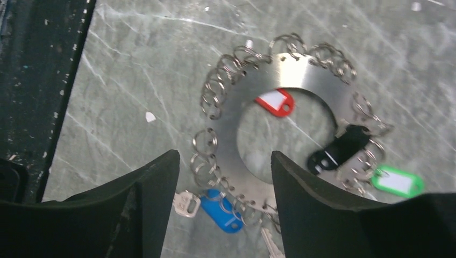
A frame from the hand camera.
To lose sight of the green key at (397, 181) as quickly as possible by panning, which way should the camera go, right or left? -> left
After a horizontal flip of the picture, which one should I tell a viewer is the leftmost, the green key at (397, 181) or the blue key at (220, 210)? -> the green key
